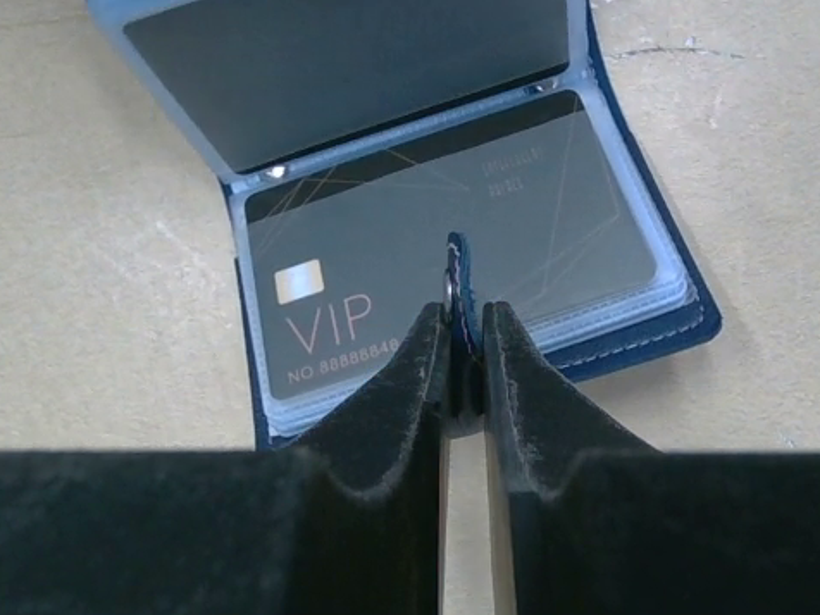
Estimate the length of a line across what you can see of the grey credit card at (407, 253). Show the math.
Actual size ≈ 8.7 cm
Edges: (259, 303), (615, 184)
Size in the image = √((615 - 259)² + (303 - 184)²) = 375 px
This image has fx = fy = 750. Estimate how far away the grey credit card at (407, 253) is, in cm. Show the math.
Depth = focal length · actual size / size in the image = 750 · 8.7 / 375 = 17.4 cm
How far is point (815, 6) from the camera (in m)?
0.19
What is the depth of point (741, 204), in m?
0.19
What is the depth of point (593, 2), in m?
0.20
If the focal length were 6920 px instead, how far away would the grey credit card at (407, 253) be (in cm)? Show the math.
Depth = focal length · actual size / size in the image = 6920 · 8.7 / 375 = 160.5 cm
